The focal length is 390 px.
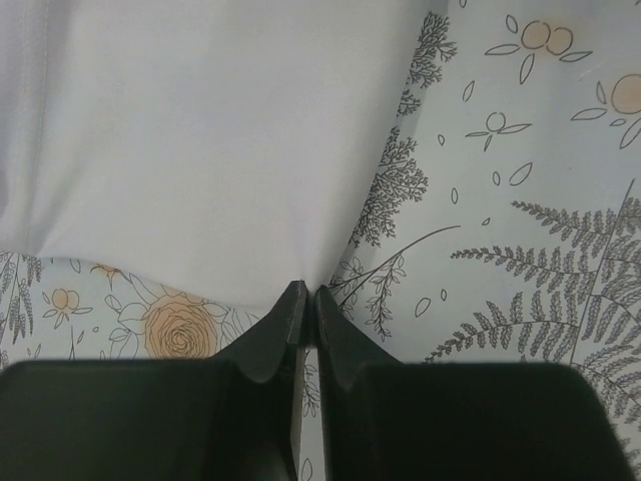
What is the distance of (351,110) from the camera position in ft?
0.495

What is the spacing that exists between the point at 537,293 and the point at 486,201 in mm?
37

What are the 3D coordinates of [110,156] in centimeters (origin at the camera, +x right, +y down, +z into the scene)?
(-9.5, -4.1, 18.4)

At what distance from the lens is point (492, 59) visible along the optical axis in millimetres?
139

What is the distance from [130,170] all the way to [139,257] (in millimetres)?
40

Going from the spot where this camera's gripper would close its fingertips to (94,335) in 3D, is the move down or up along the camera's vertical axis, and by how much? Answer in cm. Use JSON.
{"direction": "down", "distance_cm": 2.7}

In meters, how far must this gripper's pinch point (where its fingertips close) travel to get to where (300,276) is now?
0.013

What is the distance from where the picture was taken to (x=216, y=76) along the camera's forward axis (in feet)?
0.546

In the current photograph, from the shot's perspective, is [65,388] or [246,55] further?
[246,55]

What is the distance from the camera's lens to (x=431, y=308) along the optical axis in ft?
0.490

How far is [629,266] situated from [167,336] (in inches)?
7.30

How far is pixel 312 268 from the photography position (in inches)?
6.18

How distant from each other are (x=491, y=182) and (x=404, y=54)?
0.057 m

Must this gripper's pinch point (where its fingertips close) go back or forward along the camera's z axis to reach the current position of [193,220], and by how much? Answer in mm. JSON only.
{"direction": "forward", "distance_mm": 24}

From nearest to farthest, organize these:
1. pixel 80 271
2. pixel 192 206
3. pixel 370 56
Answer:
pixel 370 56
pixel 192 206
pixel 80 271

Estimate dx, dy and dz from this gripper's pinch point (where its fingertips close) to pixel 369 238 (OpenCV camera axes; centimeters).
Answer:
(2.3, -2.0, 0.5)

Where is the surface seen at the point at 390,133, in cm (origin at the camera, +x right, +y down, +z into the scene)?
(3.0, -4.2, 15.0)

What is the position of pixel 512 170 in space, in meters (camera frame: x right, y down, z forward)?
(0.071, -0.026, 0.139)

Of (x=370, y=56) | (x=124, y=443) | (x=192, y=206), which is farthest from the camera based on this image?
(x=192, y=206)

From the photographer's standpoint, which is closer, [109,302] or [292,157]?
[292,157]

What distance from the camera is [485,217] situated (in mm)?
143

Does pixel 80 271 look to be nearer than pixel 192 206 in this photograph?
No

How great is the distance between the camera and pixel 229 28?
161 millimetres

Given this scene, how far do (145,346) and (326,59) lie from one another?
15.1 centimetres

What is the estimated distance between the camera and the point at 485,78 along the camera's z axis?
14.0cm

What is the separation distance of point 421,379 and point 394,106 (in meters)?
0.134

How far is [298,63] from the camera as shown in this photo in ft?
0.509
